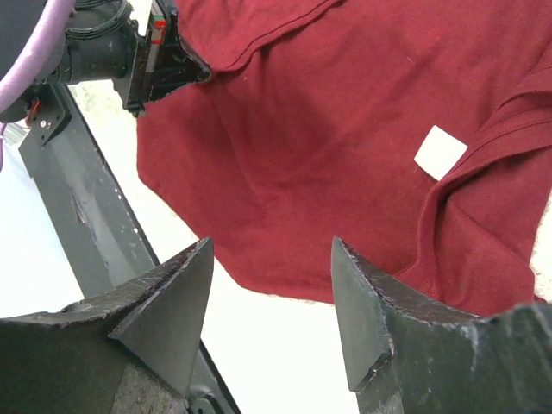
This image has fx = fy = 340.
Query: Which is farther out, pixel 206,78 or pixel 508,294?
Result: Pixel 206,78.
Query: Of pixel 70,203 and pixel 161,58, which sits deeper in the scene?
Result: It's pixel 70,203.
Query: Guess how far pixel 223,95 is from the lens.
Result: Estimated at 363 mm.
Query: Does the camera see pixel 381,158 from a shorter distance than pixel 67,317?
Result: nope
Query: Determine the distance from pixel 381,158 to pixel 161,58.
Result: About 196 mm.
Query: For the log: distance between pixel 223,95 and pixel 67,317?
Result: I'd say 331 mm.
